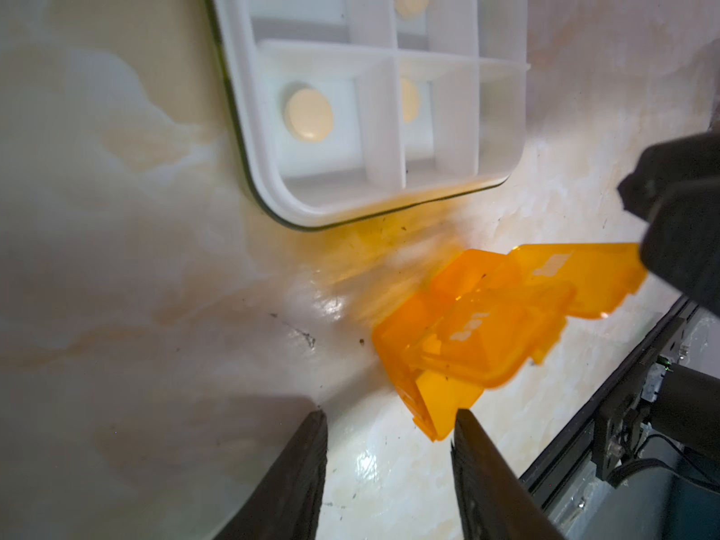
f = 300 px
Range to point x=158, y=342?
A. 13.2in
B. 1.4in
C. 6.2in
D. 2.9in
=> D
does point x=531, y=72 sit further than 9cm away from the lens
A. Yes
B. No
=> A
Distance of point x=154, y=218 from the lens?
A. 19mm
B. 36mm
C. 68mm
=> C
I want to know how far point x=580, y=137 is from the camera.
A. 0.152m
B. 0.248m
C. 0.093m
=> A
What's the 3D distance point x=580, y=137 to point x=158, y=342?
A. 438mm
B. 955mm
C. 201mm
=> C
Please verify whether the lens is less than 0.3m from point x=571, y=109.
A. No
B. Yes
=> B
